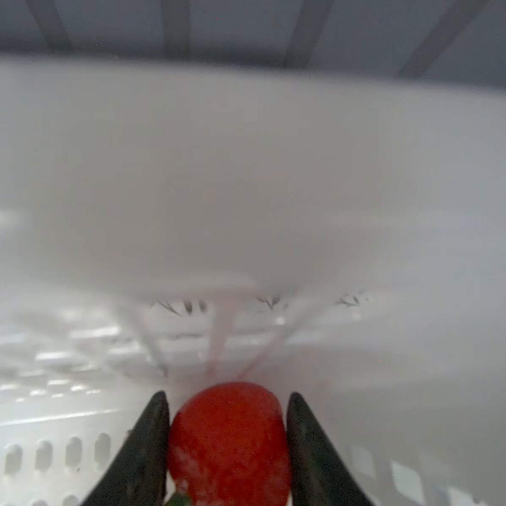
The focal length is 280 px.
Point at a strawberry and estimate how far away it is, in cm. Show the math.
Location: (228, 447)
Edges: (168, 444), (287, 444)
Size in the image = 287 - 168 = 119 px
True size ≈ 3.3 cm
Depth = focal length * true size / size in the image = 280 * 3.3 / 119 = 7.8 cm
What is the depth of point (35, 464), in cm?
9.6
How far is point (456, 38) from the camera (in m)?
0.115
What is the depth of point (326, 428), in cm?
10.9
